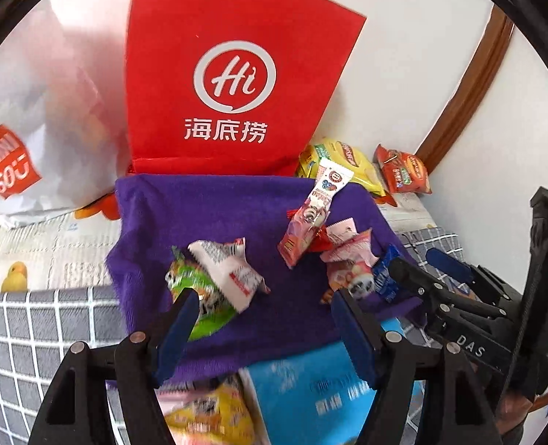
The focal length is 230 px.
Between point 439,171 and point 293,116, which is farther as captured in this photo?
point 439,171

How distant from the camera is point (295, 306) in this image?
0.220 metres

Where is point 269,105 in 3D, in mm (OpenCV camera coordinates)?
(-4, -131, 228)

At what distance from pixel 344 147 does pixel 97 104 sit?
0.404 m

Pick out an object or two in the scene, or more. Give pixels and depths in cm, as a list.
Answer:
- white-and-red wrapper [232,272]: 17.8 cm

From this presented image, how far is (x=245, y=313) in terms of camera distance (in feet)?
0.650

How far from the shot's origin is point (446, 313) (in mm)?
94

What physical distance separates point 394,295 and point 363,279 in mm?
86

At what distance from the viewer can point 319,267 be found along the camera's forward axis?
25.8 centimetres

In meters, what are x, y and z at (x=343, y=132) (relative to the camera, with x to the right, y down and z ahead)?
(0.147, -0.190, 0.432)

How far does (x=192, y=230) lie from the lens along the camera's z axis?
24.1 centimetres

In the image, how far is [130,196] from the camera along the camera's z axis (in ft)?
0.684

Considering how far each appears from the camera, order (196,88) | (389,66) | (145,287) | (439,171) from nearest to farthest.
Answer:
(145,287), (196,88), (389,66), (439,171)

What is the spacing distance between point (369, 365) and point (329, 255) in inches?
6.25

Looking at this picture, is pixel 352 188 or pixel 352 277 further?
pixel 352 188

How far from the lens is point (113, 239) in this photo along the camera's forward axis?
208mm

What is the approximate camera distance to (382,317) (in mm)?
201

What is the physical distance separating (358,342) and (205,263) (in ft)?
0.437
